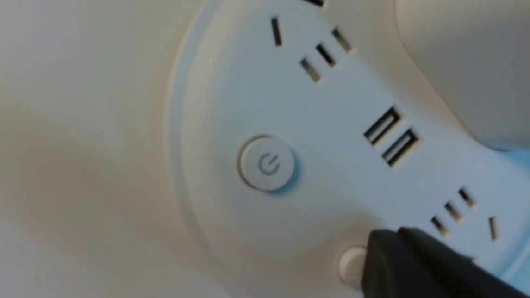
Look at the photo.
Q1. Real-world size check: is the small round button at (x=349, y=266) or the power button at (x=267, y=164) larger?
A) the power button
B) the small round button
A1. A

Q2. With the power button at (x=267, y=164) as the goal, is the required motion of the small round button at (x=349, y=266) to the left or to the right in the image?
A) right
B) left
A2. B

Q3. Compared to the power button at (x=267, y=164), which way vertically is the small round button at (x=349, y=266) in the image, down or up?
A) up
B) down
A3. B

